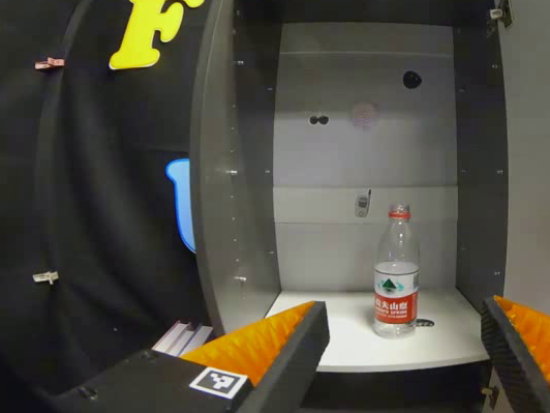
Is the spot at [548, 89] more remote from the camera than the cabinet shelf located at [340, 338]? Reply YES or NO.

NO

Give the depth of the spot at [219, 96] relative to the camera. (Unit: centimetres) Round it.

38 cm

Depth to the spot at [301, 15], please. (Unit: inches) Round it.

21 in

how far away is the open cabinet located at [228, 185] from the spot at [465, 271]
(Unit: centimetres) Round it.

43 cm

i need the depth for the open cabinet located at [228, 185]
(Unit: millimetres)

428 mm

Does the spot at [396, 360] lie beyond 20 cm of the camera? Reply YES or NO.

YES

